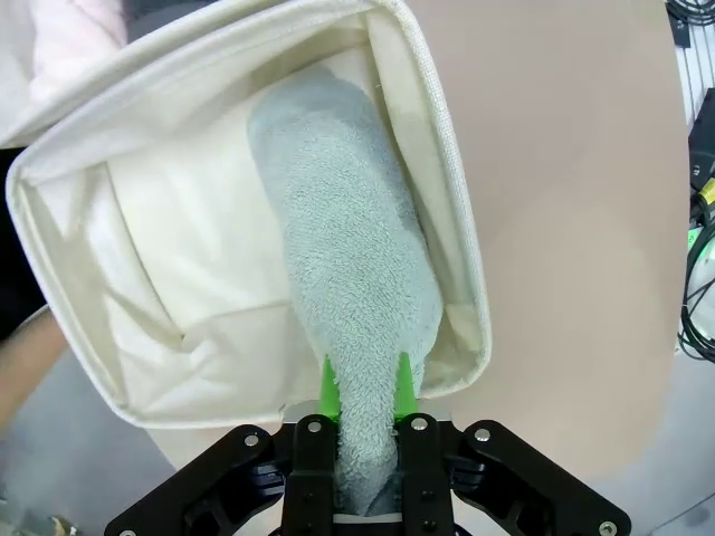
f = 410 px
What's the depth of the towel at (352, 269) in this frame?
15.0 centimeters
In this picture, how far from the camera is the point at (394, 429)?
11.7 centimeters
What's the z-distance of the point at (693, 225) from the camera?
44.5 centimeters
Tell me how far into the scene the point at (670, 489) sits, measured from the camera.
190.6 centimeters
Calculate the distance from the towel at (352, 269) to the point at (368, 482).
7.6 centimeters
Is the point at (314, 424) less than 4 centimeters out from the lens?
no
